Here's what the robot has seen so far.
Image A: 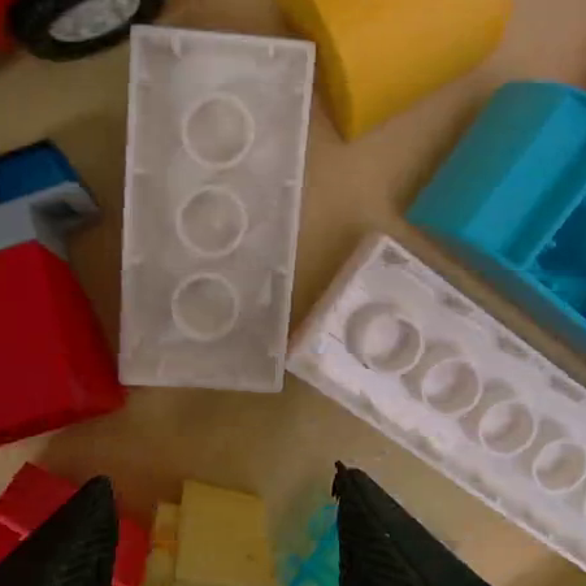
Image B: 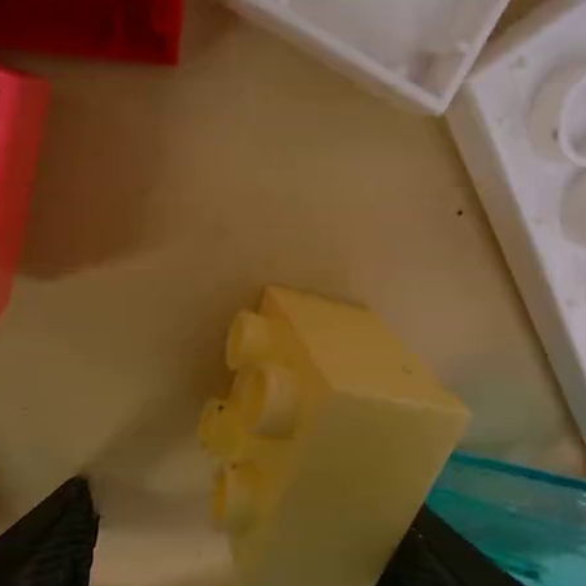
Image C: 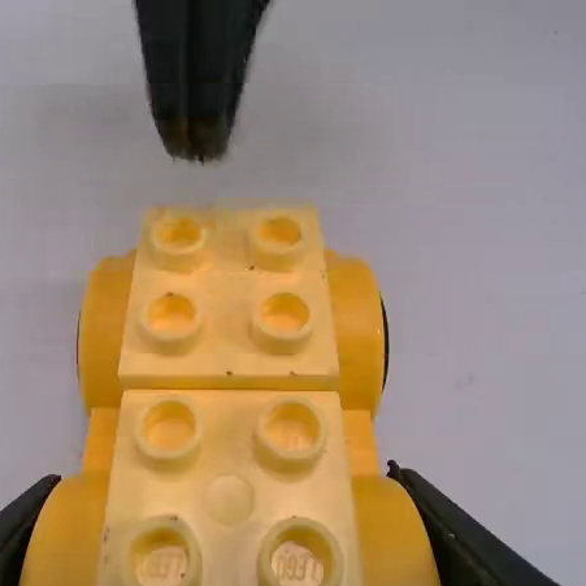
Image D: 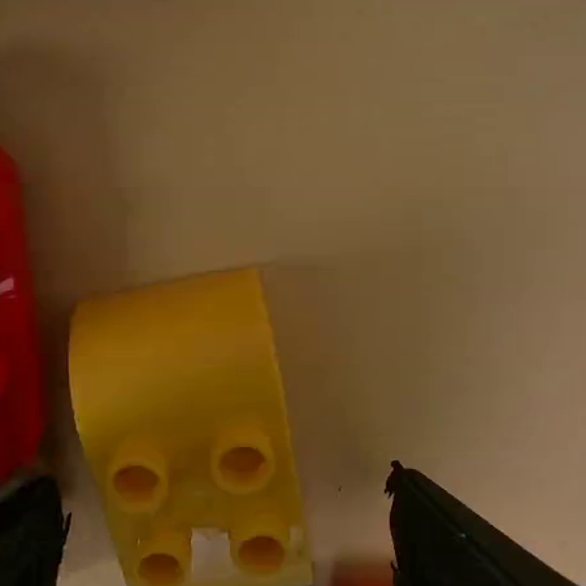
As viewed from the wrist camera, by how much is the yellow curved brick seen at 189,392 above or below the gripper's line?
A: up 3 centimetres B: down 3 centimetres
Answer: A
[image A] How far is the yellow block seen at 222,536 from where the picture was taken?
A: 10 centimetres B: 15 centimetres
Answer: A
